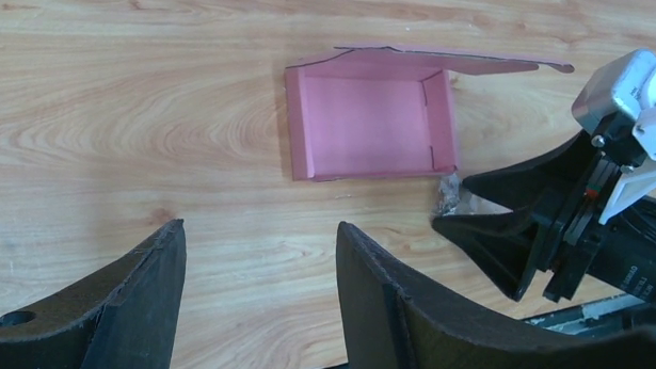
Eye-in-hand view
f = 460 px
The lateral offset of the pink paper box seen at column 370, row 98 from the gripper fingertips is 8.4 cm to the right.
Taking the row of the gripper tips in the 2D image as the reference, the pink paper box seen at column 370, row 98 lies above it.
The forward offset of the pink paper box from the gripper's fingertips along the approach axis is 19.3 cm.
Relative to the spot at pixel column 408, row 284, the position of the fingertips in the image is higher.
